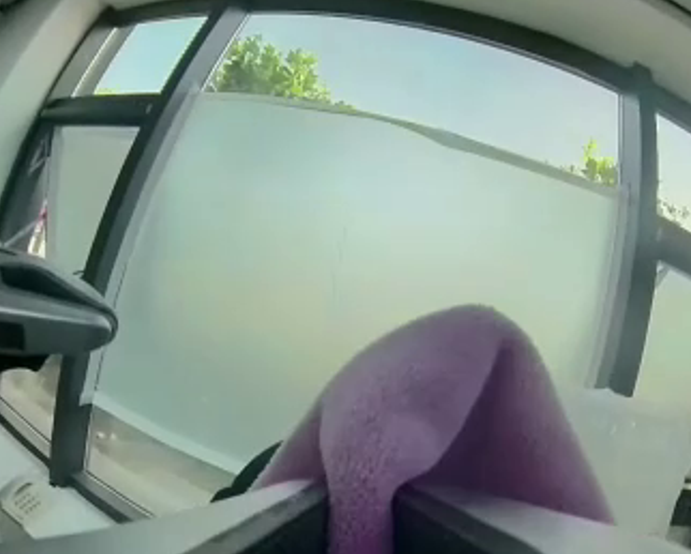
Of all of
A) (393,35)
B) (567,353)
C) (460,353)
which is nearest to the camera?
(460,353)

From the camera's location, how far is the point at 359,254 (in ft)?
3.297

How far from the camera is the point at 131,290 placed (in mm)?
1104

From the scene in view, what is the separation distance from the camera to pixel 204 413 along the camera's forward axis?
971 mm

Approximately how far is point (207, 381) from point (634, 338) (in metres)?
1.344

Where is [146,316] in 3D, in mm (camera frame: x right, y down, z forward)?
(-721, 129, 1073)

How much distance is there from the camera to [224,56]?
1.289 m

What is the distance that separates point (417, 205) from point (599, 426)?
0.812 meters

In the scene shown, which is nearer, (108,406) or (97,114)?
(108,406)

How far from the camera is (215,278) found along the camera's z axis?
1.059m

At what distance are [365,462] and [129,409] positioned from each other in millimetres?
1300

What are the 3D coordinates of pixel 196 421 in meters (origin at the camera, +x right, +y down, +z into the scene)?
(-0.508, 0.475, 0.969)

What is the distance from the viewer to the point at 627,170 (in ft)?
2.979

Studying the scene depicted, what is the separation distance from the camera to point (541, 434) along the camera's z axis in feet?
0.280

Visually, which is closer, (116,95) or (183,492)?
(183,492)

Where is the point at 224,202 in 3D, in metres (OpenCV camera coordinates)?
(-0.426, -0.266, 1.114)

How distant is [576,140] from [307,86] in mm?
1026

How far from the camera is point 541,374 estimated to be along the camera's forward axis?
0.094 metres

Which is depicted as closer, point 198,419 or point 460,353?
point 460,353

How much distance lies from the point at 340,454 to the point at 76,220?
71.46 inches

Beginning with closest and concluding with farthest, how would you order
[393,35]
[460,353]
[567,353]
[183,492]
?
1. [460,353]
2. [567,353]
3. [183,492]
4. [393,35]

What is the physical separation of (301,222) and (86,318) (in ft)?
2.969

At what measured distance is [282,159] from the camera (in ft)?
3.659
